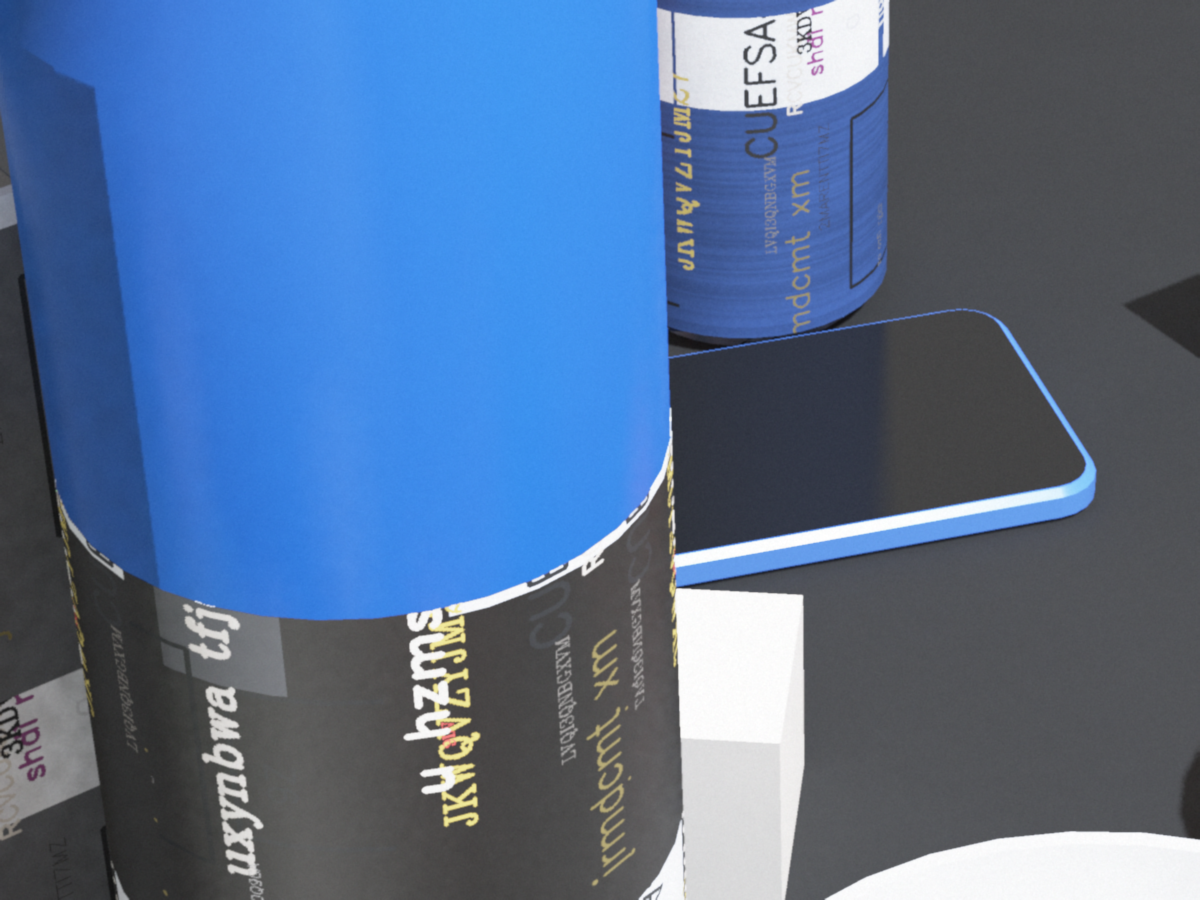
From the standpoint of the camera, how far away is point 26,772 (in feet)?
1.83

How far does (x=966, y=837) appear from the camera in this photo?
26.90 inches

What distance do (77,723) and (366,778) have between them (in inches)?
2.90

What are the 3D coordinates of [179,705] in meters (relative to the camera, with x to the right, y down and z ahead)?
(-0.058, 0.035, 0.506)

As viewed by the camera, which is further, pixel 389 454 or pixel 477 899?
pixel 477 899

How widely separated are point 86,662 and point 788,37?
0.30 metres

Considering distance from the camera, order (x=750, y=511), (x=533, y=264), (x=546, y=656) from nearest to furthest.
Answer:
(x=533, y=264) < (x=546, y=656) < (x=750, y=511)

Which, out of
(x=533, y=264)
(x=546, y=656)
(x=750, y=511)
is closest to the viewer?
(x=533, y=264)

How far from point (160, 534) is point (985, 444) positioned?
1.042 feet

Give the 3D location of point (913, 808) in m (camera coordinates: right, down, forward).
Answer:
(0.059, 0.067, 0.691)

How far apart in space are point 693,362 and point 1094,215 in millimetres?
119

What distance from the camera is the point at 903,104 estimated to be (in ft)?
2.99

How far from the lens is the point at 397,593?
1.596 feet

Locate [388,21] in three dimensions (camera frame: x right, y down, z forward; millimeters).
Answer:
(-26, -52, 444)

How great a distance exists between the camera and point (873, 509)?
2.482ft

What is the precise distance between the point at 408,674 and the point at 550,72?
0.290 feet

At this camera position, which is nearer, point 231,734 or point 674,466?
point 231,734

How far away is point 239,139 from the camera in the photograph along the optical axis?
447 millimetres

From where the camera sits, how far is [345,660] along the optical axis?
0.49 meters

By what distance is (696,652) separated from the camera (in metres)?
0.67

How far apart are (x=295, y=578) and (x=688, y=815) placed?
0.614 ft

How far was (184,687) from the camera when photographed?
50.3 centimetres

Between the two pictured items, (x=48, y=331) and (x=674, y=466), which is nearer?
(x=48, y=331)
